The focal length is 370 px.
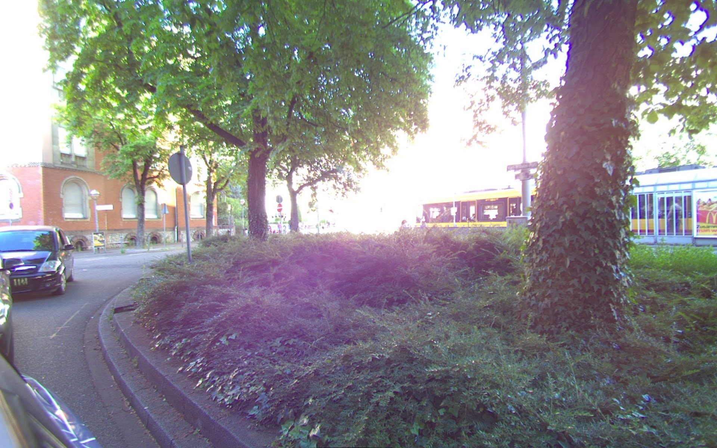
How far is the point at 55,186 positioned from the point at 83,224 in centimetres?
298

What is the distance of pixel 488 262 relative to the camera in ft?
20.3

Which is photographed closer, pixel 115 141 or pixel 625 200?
pixel 625 200

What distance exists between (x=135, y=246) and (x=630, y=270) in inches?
1110

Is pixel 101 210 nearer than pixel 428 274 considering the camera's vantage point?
No

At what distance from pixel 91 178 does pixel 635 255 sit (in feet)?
99.0

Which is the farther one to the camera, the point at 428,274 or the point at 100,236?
the point at 100,236

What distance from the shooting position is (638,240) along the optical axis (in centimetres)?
305

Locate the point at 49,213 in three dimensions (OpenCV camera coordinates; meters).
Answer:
(-18.25, -0.53, 22.39)

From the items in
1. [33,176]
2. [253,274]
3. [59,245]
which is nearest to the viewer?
[253,274]

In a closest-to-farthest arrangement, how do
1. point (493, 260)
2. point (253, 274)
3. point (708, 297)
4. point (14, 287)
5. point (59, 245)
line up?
point (708, 297) < point (253, 274) < point (493, 260) < point (14, 287) < point (59, 245)

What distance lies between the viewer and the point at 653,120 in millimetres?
3314

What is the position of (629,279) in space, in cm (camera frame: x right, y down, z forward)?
(224, 44, 301)

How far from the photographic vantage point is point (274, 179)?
80.3ft

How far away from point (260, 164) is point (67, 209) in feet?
59.3

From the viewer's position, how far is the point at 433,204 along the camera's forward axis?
30726 millimetres

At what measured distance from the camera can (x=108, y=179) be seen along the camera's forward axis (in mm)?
26851

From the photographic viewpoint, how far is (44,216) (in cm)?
2218

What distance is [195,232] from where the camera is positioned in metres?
34.2

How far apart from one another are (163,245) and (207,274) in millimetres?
28983

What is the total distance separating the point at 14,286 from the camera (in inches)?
304

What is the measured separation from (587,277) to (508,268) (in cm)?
289

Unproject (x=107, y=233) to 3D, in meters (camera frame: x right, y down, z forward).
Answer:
(-17.54, 0.73, 26.67)
